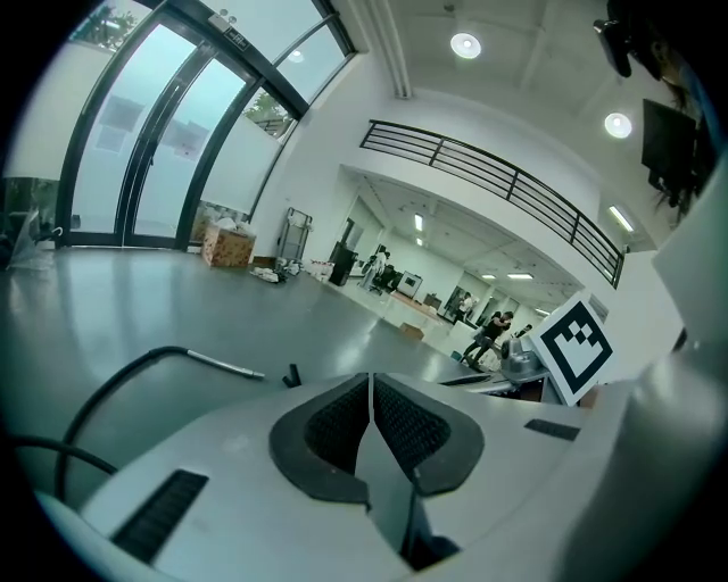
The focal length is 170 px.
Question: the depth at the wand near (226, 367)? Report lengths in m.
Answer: 0.79 metres

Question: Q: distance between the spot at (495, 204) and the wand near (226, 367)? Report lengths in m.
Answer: 3.72 metres

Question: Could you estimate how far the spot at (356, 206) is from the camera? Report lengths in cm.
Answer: 487 centimetres

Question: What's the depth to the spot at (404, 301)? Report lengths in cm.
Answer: 313 centimetres

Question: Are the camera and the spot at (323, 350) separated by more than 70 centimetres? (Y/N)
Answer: Y

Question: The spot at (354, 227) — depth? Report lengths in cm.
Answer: 544 centimetres

